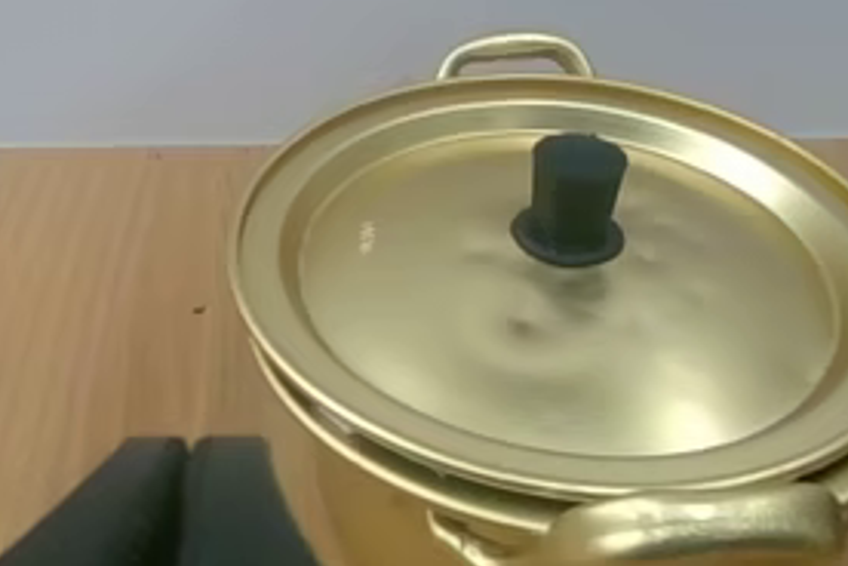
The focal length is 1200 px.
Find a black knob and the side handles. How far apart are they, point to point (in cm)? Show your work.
Black knob: pixel (573, 198), depth ≈ 28.4 cm
Side handles: pixel (683, 530), depth ≈ 20.1 cm
Offset across the image ≈ 5.7 cm
Depth offset = 28.4 − 20.1 = 8.3 cm
Distance = √(offset across the image² + depth offset²) = √(5.7² + 8.3²) = 10.1 cm
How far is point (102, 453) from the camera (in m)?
0.350
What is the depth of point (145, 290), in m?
0.421
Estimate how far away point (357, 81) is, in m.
0.498
